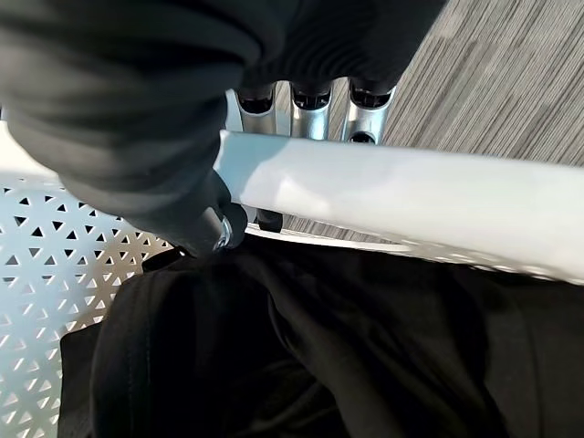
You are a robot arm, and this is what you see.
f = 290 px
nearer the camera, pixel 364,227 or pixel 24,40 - Pixel 24,40.
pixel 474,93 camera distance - 57.2 cm.
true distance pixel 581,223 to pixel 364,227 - 5.6 cm.
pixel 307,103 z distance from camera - 11.7 cm.
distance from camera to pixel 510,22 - 53.2 cm.
